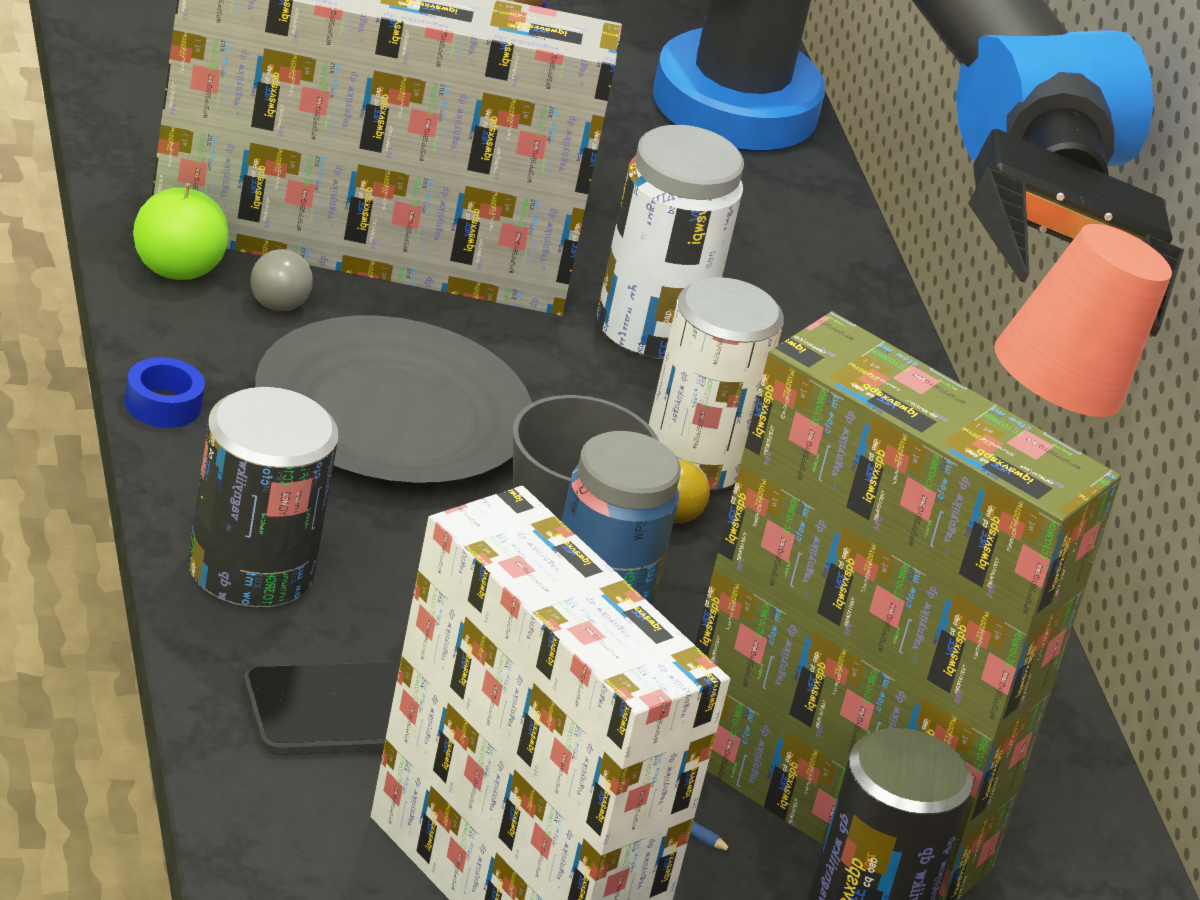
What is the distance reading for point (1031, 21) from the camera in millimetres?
2537

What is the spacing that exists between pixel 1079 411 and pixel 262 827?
575 mm

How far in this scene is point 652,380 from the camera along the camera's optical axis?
2423mm

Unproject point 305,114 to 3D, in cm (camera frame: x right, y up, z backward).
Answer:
(-18.8, 21.4, -239.2)

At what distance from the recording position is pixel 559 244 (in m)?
2.431

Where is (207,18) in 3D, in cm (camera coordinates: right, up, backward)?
(-24.7, 27.1, -235.7)

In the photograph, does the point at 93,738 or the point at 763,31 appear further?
the point at 93,738

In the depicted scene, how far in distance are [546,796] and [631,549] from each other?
237mm

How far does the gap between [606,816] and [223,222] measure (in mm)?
679

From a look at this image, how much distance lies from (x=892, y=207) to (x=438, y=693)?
126.9 cm

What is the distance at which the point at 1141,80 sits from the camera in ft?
8.304

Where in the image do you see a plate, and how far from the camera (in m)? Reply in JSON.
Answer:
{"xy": [402, 395], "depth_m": 2.352}

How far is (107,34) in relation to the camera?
2.648 m

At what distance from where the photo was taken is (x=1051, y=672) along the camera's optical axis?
200.3 centimetres

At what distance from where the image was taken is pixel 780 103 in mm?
2670

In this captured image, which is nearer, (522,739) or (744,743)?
(522,739)

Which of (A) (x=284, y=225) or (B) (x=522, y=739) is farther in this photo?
(A) (x=284, y=225)

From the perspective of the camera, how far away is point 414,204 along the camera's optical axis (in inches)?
95.41
